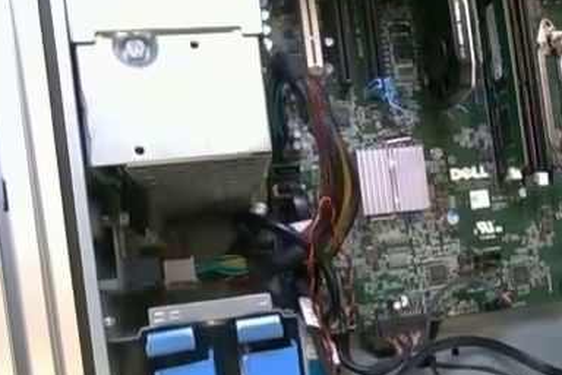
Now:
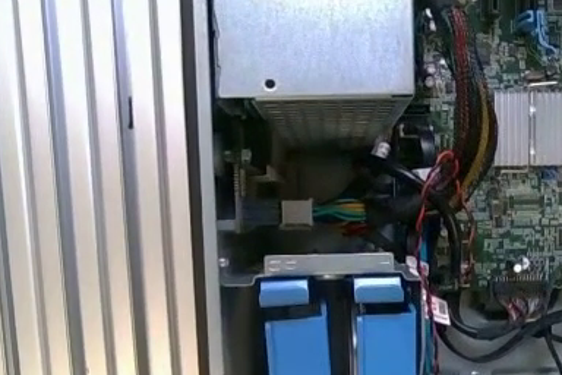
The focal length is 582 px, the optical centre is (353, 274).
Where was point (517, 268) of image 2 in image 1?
[397, 306]
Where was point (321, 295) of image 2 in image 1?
[207, 341]
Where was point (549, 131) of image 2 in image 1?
[408, 180]
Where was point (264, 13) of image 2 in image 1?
[128, 90]
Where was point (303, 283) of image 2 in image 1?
[188, 330]
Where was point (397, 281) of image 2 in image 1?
[276, 319]
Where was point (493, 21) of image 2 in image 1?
[349, 89]
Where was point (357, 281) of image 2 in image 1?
[239, 323]
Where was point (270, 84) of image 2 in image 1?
[139, 151]
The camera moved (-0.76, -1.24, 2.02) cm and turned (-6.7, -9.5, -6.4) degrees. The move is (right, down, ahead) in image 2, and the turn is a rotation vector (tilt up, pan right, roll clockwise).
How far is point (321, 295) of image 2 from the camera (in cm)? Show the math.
Match in image 1: (207, 341)
Lens distortion: small
Corrected for the turn = (207, 341) rotated by (6.7, 9.5, 6.4) degrees = (304, 261)
Parallax in y = 261 − 295 = -34 px
Pixels from centre = 261 − 274 = -13 px
Depth = (focal length × move down − pixels from centre × move ahead) / parallax = (582 × (-1.24) − (-13) × 2.02) / (-34) = (-721.68 − (-26.26)) / (-34) = -695.42 / (-34) = 20.5 cm
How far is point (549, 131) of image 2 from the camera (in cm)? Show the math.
Match in image 1: (408, 180)
Lens distortion: small
Corrected for the turn = (408, 180) rotated by (6.7, 9.5, 6.4) degrees = (525, 117)
Parallax in x = 525 − 549 = -24 px
Pixels from centre = 525 − 353 = 172 px
Depth = (focal length × move right − pixels from centre × move ahead) / parallax = (582 × (-0.76) − 172 × 2.02) / (-24) = (-442.32 − 347.44) / (-24) = -789.76 / (-24) = 32.9 cm
